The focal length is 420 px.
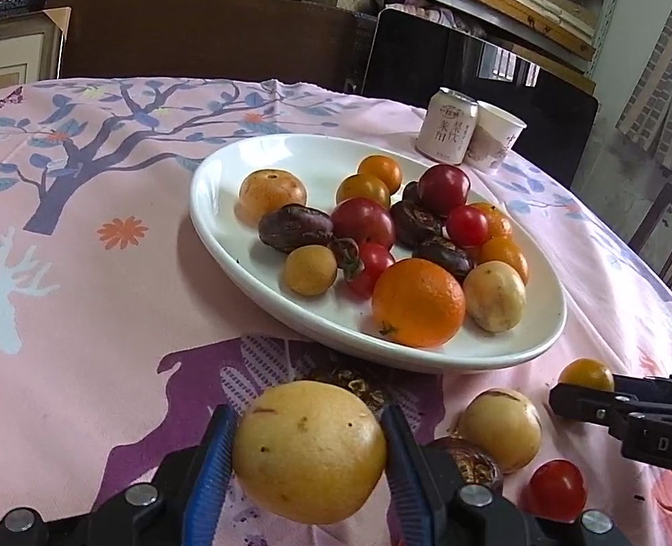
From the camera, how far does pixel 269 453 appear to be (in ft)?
0.324

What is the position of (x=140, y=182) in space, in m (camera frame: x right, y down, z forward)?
(-0.147, -0.072, 0.289)

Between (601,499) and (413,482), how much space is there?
171mm

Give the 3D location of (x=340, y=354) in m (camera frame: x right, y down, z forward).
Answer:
(0.002, 0.038, 0.192)

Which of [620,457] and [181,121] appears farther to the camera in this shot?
[181,121]

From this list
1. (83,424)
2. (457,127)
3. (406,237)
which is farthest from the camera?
(457,127)

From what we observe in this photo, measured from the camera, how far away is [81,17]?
2.726ft

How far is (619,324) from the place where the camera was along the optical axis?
0.306 metres

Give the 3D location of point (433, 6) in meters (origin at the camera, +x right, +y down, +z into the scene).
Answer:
(0.341, -0.909, 1.184)

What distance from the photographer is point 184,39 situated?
97.6 cm

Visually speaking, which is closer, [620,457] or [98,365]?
[98,365]

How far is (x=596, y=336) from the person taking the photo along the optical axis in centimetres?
28.4

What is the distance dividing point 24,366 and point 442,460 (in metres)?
0.175

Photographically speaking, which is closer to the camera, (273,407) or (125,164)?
(273,407)

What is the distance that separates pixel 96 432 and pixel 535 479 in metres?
0.191

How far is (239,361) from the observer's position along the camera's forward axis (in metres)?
0.186

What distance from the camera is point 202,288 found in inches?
8.51

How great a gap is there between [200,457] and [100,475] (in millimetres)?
73

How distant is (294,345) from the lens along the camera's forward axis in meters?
0.198

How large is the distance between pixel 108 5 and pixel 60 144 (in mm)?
884

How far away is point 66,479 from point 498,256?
26.9 centimetres

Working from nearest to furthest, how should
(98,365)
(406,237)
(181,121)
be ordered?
(98,365)
(406,237)
(181,121)

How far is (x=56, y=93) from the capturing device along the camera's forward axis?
417 millimetres
